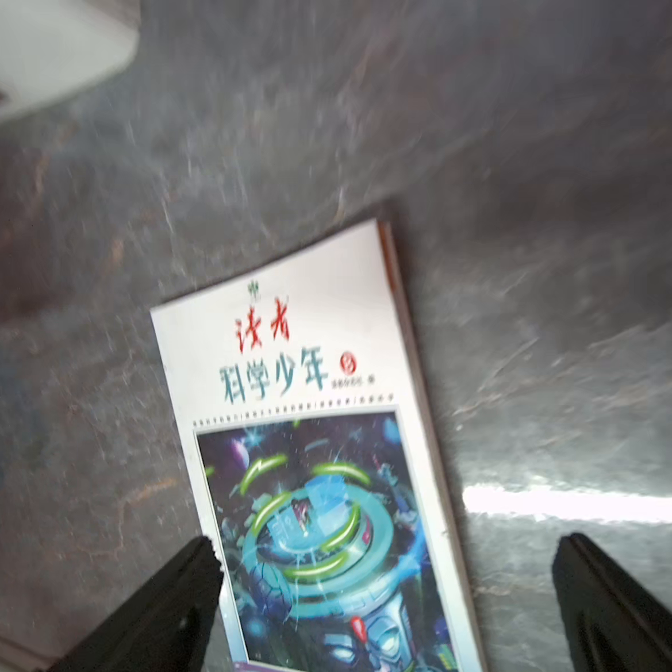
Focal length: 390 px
How far laterally do the gripper fingers have to travel to be aligned with the book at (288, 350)? I need it in centimeters. Number only. Count right as positive.
Answer:
-5.9
if the hand moves 6 centimetres straight ahead, does it still fall short of the book
Yes or no?
Answer:
Yes
